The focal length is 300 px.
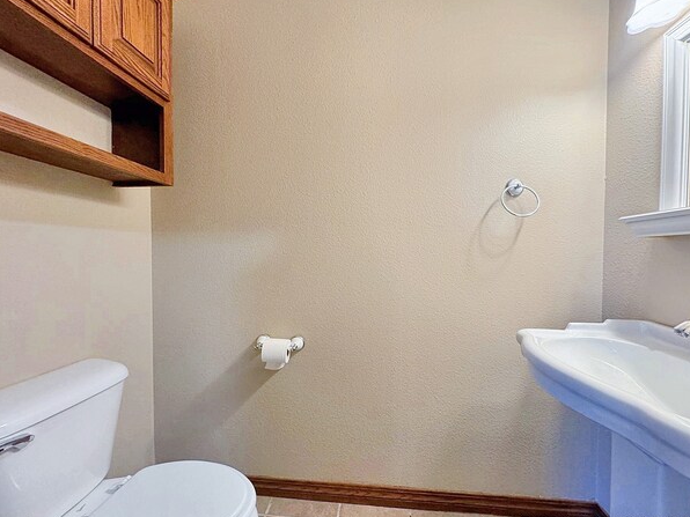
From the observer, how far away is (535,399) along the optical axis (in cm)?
126

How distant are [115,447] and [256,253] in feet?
3.17

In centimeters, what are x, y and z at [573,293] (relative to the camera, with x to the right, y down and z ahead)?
(95, 14, 125)

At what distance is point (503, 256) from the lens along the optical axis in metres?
1.26

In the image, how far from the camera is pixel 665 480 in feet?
2.49

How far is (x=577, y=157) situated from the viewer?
1.24 metres

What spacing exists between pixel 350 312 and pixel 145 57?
1191 millimetres

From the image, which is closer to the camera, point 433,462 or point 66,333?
point 66,333

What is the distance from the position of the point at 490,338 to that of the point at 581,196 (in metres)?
0.70

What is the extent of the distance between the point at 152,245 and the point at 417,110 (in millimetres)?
1321

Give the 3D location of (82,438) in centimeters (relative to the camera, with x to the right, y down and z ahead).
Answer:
(-79, 55, 93)

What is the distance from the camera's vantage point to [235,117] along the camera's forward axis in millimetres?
1356

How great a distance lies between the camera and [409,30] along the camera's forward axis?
50.4 inches

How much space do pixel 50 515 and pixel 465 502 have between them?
1.44 meters

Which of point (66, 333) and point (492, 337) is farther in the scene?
point (492, 337)

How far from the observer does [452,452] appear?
130 cm

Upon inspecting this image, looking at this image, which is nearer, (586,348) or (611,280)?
(586,348)

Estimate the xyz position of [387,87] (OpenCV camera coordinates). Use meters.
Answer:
(0.18, -0.72, 1.29)

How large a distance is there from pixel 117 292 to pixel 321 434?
3.44ft

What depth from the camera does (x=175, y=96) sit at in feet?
4.55

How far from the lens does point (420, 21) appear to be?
1.27m
